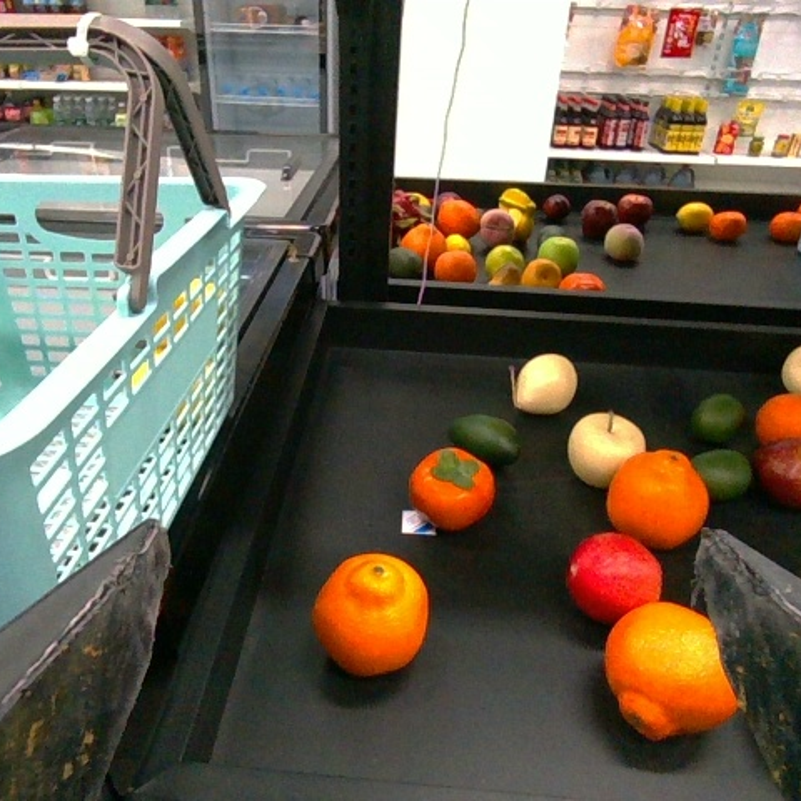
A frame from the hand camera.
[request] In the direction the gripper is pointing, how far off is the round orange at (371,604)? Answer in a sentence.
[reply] The gripper's remaining advance to be level with the round orange at (371,604) is 28.3 centimeters.
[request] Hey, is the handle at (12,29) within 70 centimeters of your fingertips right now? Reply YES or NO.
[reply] YES
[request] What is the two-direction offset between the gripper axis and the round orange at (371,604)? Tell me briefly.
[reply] It's 1.0 centimeters to the left and 31.1 centimeters down.
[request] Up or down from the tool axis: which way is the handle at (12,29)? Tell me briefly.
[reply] Shift up.
